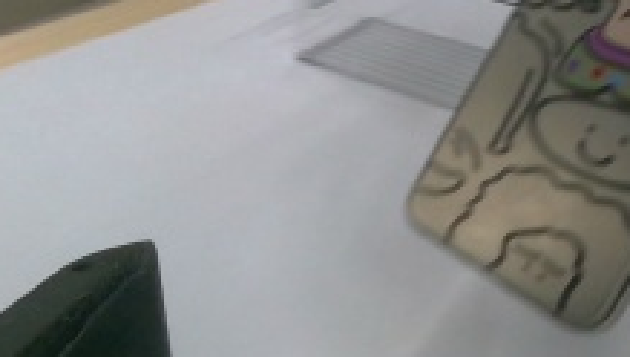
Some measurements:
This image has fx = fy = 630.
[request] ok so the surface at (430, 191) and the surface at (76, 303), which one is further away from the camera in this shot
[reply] The surface at (430, 191).
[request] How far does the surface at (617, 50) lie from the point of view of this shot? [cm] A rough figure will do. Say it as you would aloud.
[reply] Seventeen centimetres.
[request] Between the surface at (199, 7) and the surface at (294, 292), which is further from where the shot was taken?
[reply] The surface at (199, 7).
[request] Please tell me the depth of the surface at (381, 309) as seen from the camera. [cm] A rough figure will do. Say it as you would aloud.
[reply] Twenty-four centimetres.
